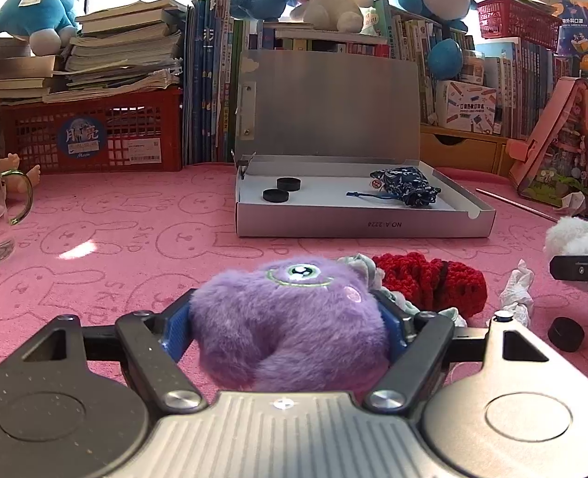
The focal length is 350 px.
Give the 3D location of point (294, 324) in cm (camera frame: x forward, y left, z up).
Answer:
(10.9, 0.0, -2.7)

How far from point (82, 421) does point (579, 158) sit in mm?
721

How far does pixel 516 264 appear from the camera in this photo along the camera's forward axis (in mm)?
313

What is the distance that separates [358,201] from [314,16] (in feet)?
1.219

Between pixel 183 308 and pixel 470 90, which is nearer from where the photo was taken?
pixel 183 308

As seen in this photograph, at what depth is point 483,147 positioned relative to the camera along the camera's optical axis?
598mm

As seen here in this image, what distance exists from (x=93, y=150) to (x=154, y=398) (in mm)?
587

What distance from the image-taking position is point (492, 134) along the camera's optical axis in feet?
1.952

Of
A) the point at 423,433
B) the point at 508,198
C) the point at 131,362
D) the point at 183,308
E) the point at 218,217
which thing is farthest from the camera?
the point at 508,198

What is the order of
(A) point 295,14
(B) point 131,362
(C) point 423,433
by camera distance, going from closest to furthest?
(C) point 423,433 < (B) point 131,362 < (A) point 295,14

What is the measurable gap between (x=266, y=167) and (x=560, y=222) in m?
0.409

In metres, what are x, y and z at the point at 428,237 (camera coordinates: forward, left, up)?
(0.355, -0.145, 0.001)

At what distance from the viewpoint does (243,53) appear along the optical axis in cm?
51.2

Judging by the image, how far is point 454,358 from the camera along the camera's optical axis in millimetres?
91

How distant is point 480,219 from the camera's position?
1.159 ft

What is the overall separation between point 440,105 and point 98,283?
63.8 centimetres

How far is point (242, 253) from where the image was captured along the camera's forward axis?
1.014 ft

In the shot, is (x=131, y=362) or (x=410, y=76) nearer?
(x=131, y=362)

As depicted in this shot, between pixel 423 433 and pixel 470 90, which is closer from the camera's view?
pixel 423 433

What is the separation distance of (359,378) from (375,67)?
558 millimetres

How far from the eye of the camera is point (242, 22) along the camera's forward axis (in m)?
0.495

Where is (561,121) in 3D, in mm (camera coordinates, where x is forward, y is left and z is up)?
(439, -463, 192)

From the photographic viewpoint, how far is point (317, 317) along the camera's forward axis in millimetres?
109
